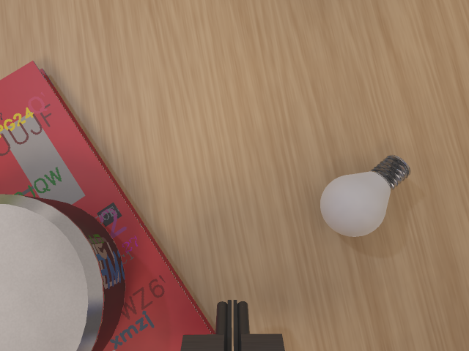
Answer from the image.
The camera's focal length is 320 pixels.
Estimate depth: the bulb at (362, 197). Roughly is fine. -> ~141 mm
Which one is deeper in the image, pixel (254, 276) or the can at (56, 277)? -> pixel (254, 276)
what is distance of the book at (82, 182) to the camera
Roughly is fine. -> ~160 mm
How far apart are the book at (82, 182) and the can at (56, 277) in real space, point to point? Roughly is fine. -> ~54 mm
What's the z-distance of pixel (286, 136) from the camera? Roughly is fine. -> ~175 mm
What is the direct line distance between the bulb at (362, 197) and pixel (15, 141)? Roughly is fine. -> ~171 mm
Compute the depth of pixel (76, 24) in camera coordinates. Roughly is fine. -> ~184 mm
